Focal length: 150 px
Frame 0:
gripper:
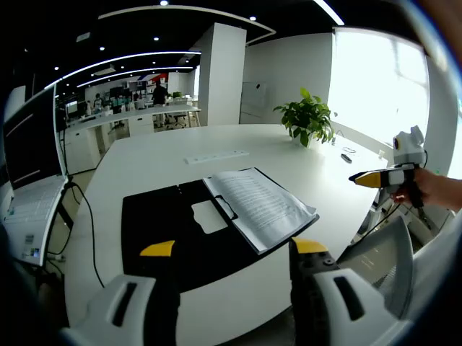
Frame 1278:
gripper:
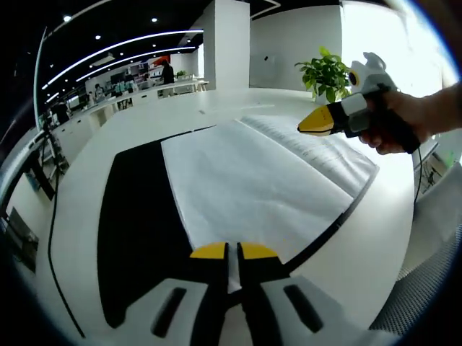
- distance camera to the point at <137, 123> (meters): 0.4
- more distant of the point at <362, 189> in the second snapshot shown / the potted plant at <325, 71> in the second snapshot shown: potted plant at <325, 71> in the second snapshot shown
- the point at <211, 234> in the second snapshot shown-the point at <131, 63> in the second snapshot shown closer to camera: point at <211, 234> in the second snapshot shown
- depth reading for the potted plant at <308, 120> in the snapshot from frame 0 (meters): 0.8
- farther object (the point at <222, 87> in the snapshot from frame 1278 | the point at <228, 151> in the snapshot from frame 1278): point at <222, 87> in the snapshot from frame 1278
